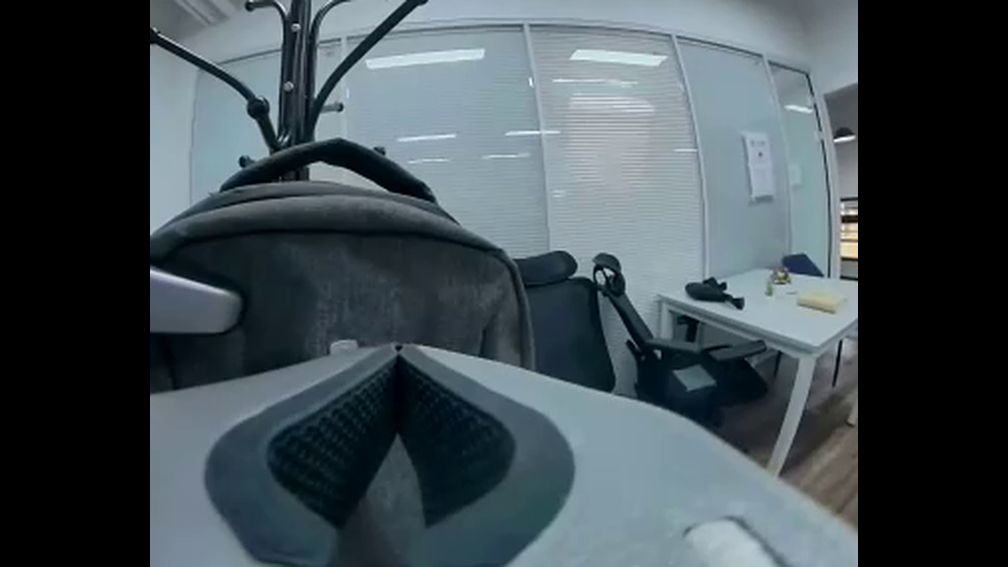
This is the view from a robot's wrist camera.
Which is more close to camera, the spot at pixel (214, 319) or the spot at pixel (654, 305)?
The spot at pixel (214, 319)
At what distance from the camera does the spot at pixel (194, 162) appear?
108.2 cm
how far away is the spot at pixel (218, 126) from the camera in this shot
106.9 cm
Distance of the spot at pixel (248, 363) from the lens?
12.0 cm
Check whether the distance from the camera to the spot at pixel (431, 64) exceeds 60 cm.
Yes
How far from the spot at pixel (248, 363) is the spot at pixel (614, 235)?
176.0 cm
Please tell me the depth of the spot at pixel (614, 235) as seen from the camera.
169.4 cm
